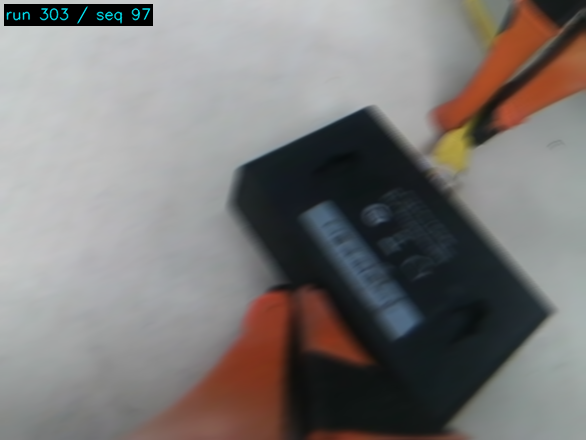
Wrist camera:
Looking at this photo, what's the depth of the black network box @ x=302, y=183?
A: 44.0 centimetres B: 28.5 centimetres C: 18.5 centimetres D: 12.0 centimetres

D: 12.0 centimetres

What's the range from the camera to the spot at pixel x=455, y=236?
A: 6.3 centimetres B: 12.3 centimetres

B: 12.3 centimetres

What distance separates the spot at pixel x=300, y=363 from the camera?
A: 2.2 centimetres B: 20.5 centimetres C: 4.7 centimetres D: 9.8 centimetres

D: 9.8 centimetres

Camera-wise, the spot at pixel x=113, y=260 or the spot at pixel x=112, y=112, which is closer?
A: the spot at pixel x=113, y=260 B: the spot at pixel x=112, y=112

A: the spot at pixel x=113, y=260

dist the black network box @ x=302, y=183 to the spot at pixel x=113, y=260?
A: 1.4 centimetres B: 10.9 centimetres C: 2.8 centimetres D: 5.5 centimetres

D: 5.5 centimetres

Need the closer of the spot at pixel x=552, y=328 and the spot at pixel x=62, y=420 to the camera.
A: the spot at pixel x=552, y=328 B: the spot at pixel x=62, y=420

B: the spot at pixel x=62, y=420

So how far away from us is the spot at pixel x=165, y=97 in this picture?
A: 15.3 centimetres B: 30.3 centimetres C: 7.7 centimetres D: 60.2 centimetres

A: 15.3 centimetres

